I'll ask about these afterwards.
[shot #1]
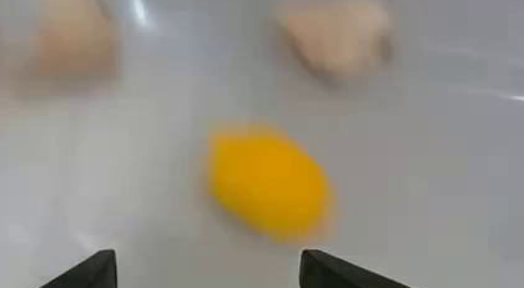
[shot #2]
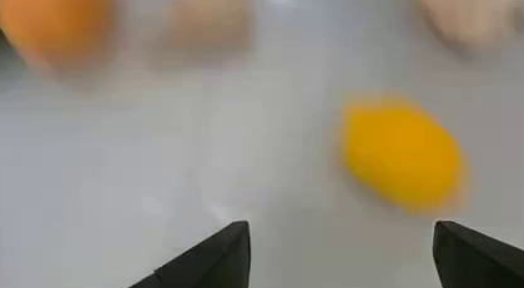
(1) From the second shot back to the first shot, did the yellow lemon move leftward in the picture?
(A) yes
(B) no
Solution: A
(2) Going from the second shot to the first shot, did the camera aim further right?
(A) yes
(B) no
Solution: A
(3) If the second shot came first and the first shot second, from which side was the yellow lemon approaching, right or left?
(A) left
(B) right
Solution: B
